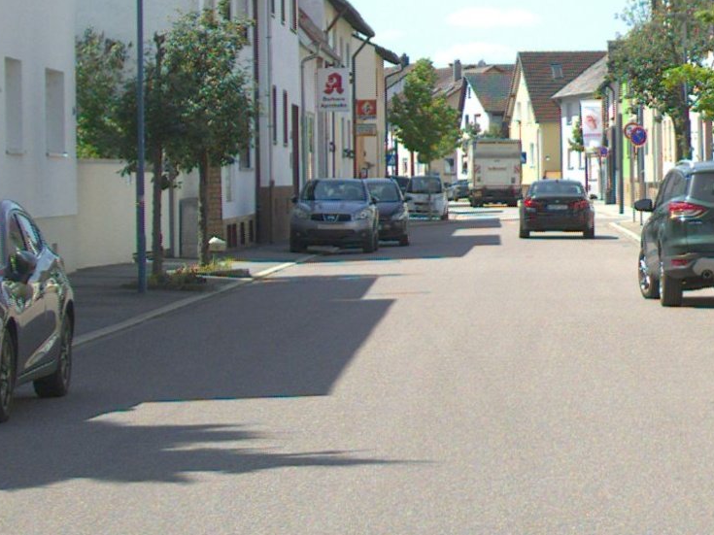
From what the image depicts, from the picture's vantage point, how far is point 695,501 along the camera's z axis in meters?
15.5

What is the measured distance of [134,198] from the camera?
56.3 metres

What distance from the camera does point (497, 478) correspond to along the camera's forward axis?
54.7ft

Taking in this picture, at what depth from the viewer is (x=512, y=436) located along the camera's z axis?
63.5ft

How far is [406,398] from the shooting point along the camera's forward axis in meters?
22.4

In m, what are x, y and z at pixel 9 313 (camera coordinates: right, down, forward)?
(-2.18, 0.29, 21.06)

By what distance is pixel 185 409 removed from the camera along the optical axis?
864 inches

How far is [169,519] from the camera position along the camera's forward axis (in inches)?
580

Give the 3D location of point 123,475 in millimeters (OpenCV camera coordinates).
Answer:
(-1190, 1056, 17121)

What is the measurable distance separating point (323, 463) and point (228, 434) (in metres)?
2.42

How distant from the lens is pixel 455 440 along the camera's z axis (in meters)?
18.7

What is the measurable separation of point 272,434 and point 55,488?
3.37 meters

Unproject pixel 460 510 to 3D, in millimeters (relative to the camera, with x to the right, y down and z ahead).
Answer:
(466, 1082, 14920)

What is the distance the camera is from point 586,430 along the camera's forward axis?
64.5 feet
